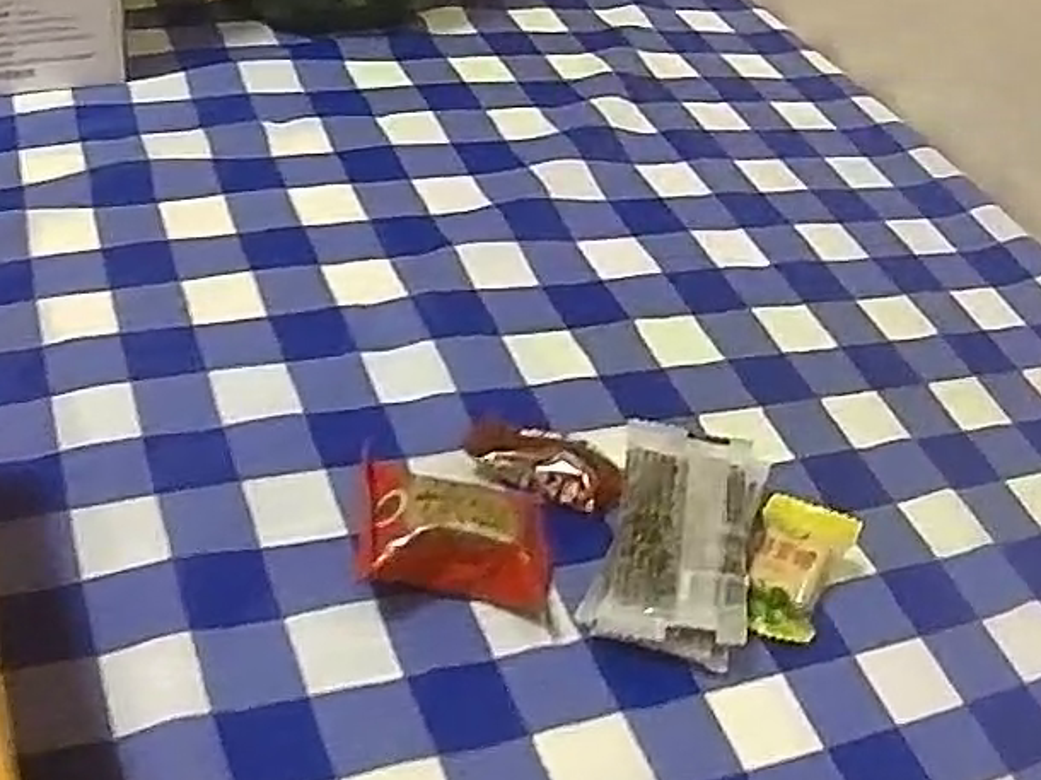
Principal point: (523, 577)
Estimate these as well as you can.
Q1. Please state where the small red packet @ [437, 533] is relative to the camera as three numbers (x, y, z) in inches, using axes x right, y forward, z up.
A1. (-0.4, 14.1, -0.3)

